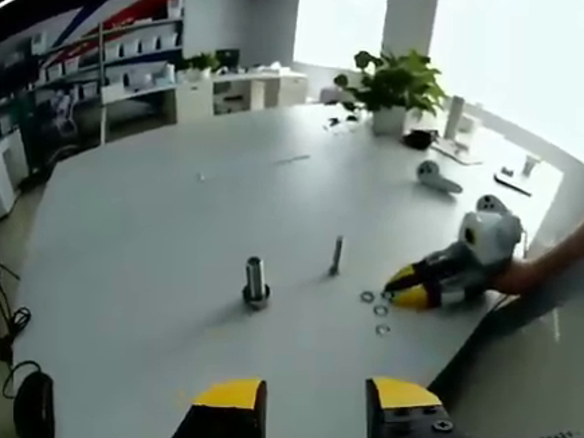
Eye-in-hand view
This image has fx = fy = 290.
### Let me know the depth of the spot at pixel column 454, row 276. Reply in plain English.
The camera sees the spot at pixel column 454, row 276 at a depth of 32.5 cm.

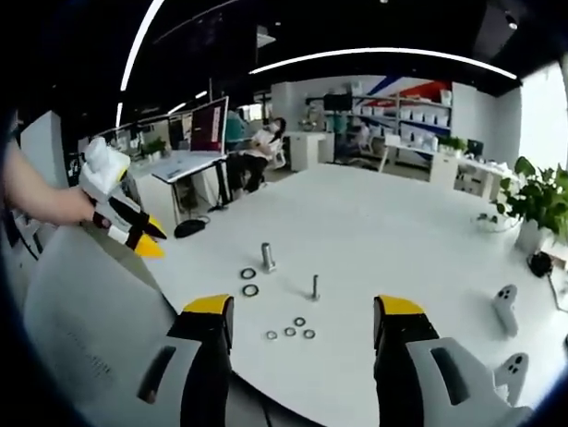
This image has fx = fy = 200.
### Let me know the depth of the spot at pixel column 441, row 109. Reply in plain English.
The camera sees the spot at pixel column 441, row 109 at a depth of 319.3 cm.

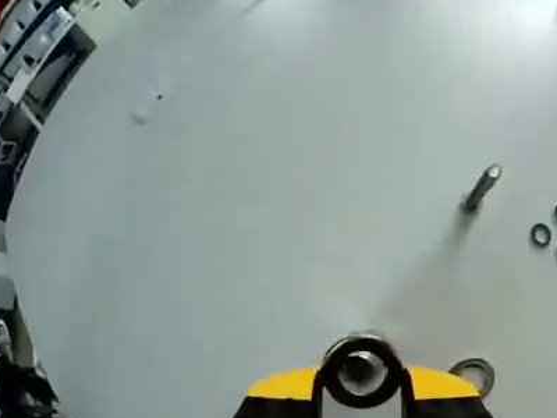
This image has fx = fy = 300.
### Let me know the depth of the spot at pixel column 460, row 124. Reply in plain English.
The camera sees the spot at pixel column 460, row 124 at a depth of 19.8 cm.

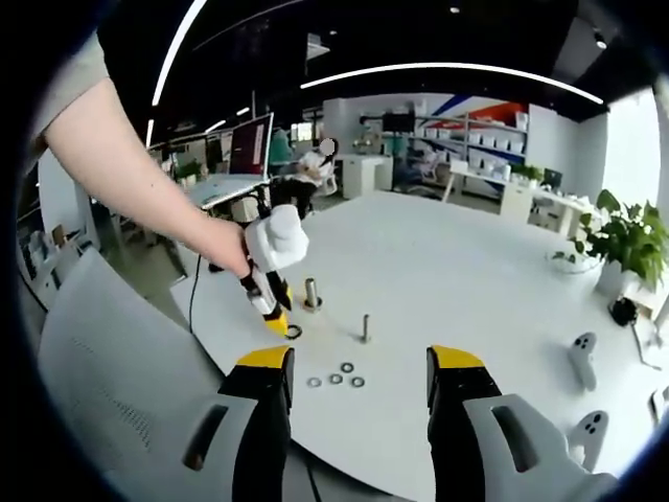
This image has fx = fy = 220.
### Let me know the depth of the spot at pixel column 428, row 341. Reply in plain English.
The camera sees the spot at pixel column 428, row 341 at a depth of 33.2 cm.

